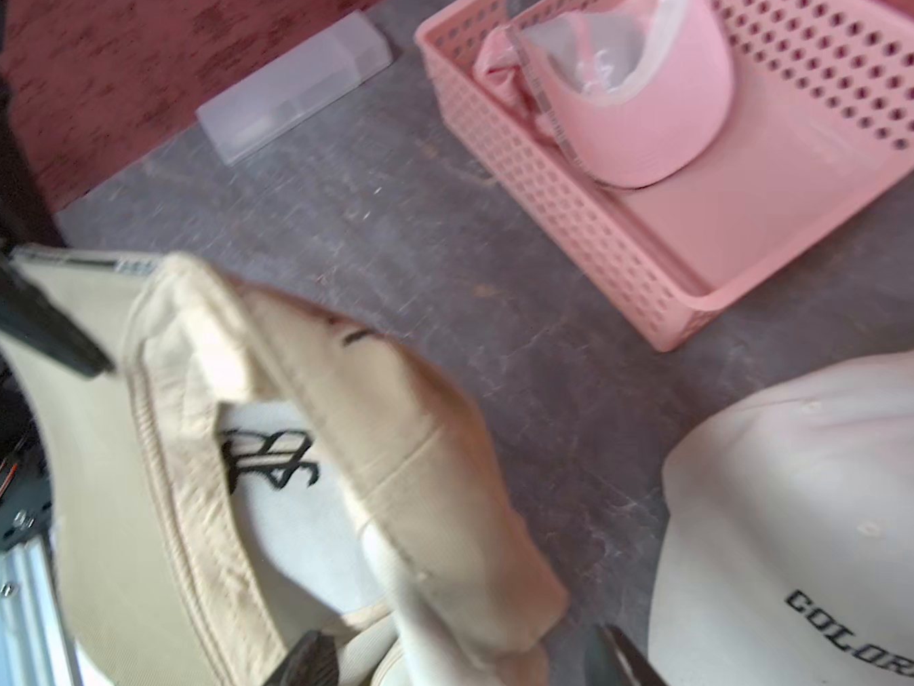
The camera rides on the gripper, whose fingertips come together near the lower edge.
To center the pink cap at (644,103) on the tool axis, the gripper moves 16.2 cm right and 12.2 cm up.
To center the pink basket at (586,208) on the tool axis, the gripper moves 8.7 cm right and 5.5 cm up.
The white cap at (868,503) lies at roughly 19.6 cm from the camera.
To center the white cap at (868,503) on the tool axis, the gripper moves 17.7 cm right and 3.9 cm down.
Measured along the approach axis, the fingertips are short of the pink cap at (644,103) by 40.1 cm.
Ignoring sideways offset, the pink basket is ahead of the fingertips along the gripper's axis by 26.9 cm.
